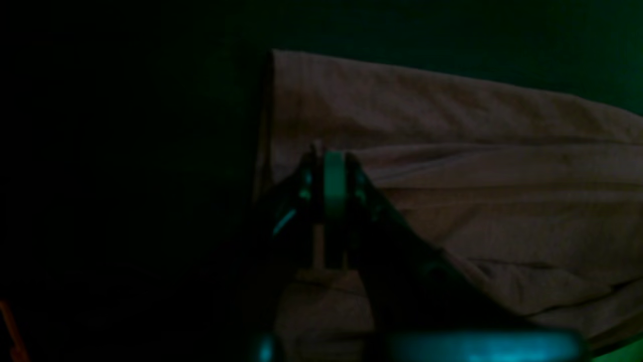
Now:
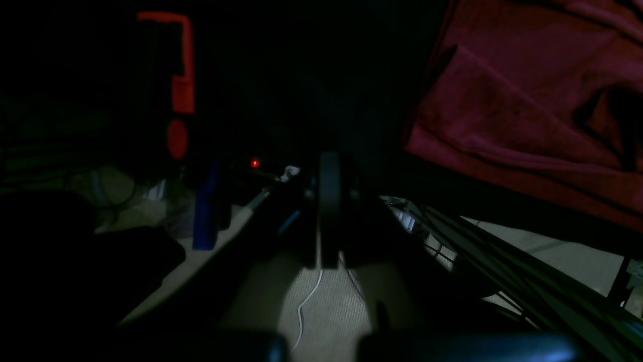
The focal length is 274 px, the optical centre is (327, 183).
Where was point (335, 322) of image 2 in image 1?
out of view
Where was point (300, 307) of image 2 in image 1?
out of view
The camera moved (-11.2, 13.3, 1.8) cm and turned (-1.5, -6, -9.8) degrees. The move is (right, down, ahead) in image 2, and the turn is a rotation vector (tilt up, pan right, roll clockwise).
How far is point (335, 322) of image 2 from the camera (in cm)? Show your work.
In image 1: out of view, so can't triangulate
Depth by eye ≈ 103.6 cm
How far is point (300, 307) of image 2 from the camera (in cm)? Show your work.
In image 1: out of view, so can't triangulate
Depth by eye ≈ 103.0 cm
